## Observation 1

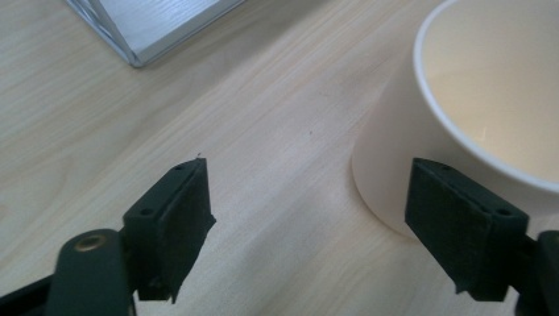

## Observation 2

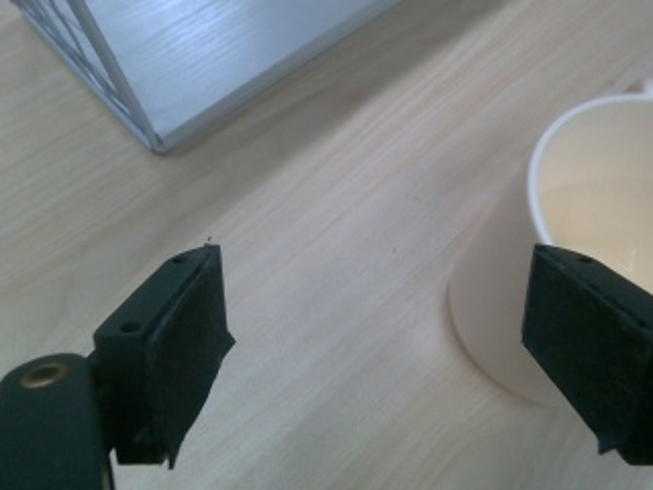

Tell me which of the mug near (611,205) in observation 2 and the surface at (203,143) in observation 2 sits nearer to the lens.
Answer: The mug near (611,205) in observation 2.
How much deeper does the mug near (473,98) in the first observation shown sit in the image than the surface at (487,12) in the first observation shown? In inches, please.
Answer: 1.5 inches farther.
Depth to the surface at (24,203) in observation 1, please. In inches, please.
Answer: The depth is 6.6 inches.
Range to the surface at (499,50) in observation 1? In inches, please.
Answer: About 5.1 inches.
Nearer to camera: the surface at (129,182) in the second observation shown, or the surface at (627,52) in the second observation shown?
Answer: Pretty sure it's the surface at (129,182) in the second observation shown.
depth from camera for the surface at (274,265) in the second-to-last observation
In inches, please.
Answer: The camera is 6.2 inches from the surface at (274,265) in the second-to-last observation.
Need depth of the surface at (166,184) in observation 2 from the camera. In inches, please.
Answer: Its depth is about 9.1 inches.
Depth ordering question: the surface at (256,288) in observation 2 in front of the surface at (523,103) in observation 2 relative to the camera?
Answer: yes
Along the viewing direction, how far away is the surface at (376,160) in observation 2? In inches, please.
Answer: Roughly 9.4 inches.
